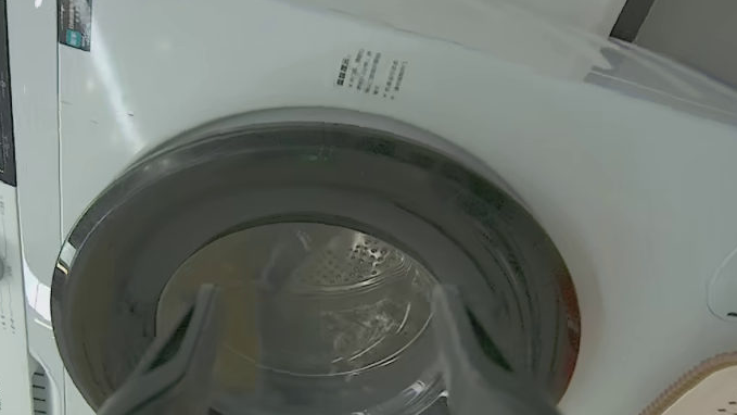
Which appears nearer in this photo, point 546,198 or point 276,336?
point 546,198

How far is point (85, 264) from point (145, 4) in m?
0.209

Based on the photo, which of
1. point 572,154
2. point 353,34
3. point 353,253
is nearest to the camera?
point 353,34

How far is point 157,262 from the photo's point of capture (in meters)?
0.450

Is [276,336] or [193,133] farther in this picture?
[276,336]

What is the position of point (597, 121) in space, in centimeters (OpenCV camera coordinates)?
(17.4, -6.5, 43.7)

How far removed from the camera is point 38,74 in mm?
400

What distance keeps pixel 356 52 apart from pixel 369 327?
0.302m

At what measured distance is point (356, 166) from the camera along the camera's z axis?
0.392 metres

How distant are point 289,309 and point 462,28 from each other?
1.041 feet

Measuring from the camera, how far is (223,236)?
0.453 meters

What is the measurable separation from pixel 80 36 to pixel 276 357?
377 millimetres

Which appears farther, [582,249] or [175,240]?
[582,249]

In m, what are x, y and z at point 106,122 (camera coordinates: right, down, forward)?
(-0.208, -0.068, 0.417)

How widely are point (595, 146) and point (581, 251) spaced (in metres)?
0.099

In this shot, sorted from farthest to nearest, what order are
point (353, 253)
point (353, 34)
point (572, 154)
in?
point (353, 253) > point (572, 154) > point (353, 34)

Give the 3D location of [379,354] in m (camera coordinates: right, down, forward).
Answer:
(0.011, 0.168, 0.603)

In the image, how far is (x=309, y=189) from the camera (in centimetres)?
40.9

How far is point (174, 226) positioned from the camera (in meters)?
0.425

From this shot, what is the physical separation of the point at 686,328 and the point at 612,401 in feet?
0.370

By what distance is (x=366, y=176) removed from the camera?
400 millimetres

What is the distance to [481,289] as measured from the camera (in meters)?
0.461

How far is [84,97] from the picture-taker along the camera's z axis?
0.408 m
